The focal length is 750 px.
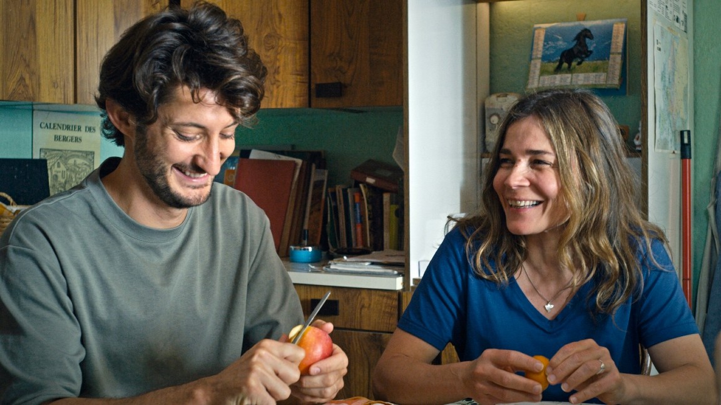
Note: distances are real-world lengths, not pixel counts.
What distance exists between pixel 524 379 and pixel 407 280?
4.32ft

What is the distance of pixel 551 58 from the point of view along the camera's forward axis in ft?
9.54

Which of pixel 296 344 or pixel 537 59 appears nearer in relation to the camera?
pixel 296 344

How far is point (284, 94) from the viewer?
2.98 meters

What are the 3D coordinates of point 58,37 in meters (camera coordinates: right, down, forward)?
(-1.17, -0.64, 2.93)

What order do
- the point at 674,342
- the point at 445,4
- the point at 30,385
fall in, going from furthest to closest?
the point at 445,4, the point at 674,342, the point at 30,385

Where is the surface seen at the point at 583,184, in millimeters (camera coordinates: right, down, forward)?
(493, -39, 1666)

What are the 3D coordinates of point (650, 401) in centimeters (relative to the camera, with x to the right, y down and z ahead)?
(55, 38, 142)

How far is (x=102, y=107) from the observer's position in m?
1.53

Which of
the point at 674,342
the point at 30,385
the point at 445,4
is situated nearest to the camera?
the point at 30,385

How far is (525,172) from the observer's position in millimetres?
1661

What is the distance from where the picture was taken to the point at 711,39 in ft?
9.27

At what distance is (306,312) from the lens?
8.91ft

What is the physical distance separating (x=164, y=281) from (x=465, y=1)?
1.90 metres

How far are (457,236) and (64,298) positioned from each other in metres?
0.89

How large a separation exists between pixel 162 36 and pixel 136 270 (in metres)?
0.43

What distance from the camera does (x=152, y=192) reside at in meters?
1.40

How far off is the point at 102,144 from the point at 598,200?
2540 mm

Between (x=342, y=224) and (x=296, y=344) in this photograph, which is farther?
(x=342, y=224)

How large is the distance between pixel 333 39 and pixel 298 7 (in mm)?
201

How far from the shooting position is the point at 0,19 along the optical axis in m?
2.74

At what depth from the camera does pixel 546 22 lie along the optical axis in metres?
2.98

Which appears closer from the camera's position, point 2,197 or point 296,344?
point 296,344
